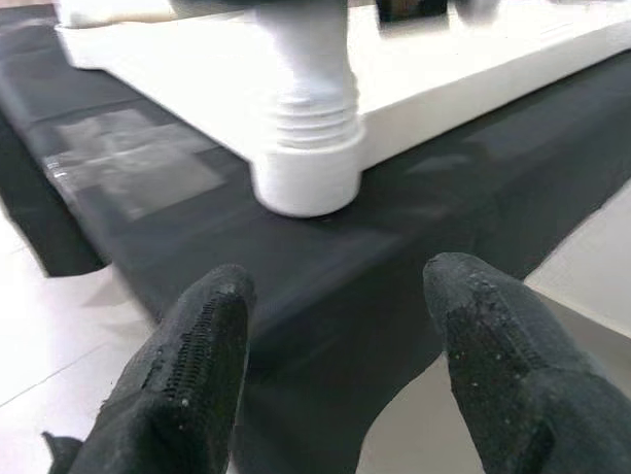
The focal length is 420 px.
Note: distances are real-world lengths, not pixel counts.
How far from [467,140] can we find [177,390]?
0.239 metres

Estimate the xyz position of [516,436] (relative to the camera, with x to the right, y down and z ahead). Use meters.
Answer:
(0.031, 0.030, 0.062)

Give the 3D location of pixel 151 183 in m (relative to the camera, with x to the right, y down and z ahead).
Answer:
(-0.089, -0.029, 0.225)

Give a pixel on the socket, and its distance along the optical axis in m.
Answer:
(308,175), 0.182 m

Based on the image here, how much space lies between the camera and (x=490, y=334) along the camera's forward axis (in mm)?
69

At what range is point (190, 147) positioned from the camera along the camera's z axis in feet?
0.844

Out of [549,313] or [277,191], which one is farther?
[277,191]

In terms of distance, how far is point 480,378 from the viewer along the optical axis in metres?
0.072

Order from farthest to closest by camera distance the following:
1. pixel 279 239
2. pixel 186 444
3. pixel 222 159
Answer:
pixel 222 159 → pixel 279 239 → pixel 186 444

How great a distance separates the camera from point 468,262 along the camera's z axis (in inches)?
3.43

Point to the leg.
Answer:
(313,66)

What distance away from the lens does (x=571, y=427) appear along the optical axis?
55mm

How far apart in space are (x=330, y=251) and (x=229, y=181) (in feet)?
0.258

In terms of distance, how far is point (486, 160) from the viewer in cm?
23.7

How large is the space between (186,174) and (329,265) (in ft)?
0.359

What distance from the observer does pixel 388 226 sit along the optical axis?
190mm

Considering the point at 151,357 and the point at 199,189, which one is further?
the point at 199,189

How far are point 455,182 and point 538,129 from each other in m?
0.097

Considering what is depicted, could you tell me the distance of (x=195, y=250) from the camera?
0.180m
